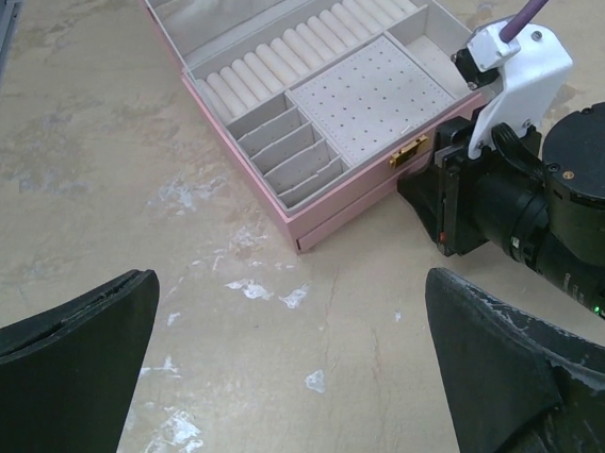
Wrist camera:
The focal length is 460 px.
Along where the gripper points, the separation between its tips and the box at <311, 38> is 31.4 centimetres.
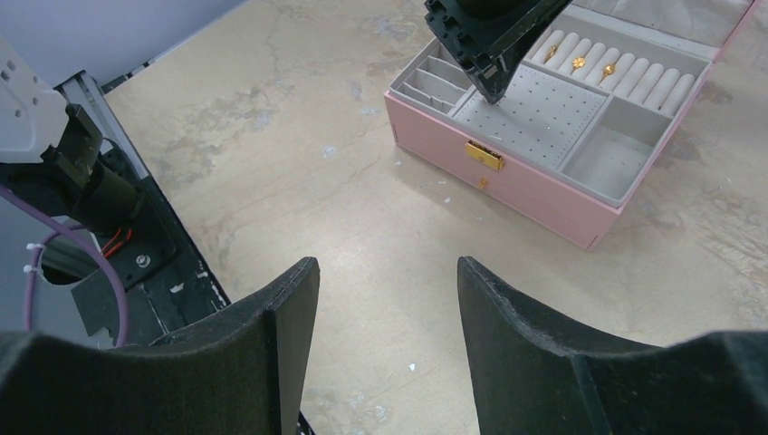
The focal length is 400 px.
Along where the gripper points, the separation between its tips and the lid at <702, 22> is 25.5 centimetres.
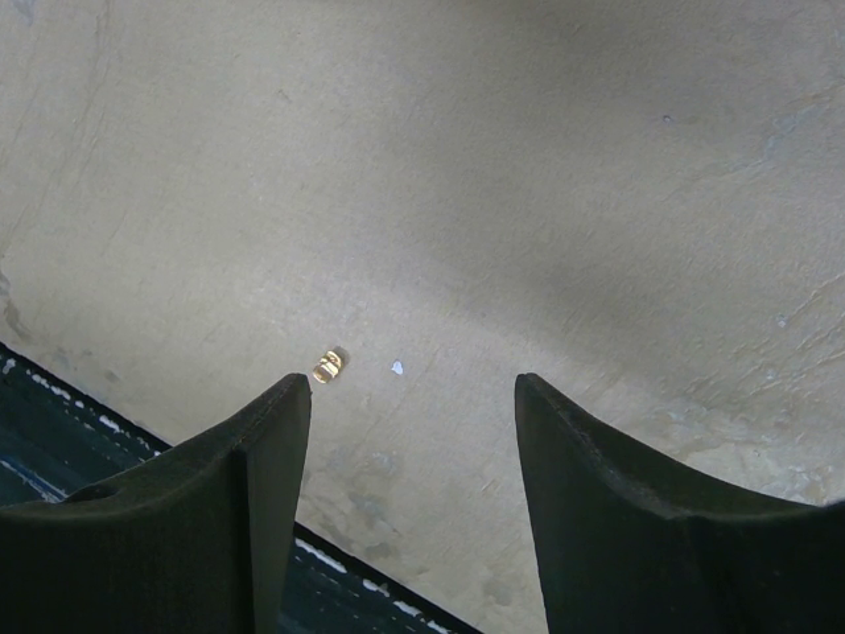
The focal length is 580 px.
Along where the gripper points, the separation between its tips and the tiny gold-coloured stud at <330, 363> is 6.3 centimetres.
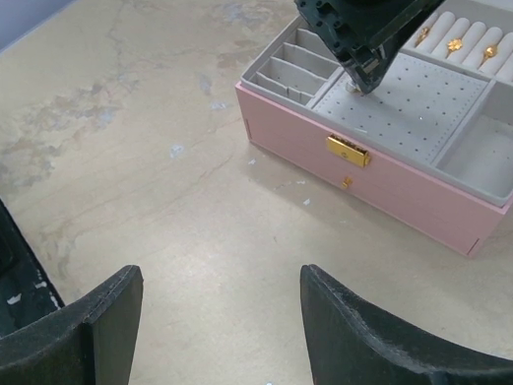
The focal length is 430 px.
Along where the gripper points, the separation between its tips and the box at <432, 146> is 15.6 centimetres.
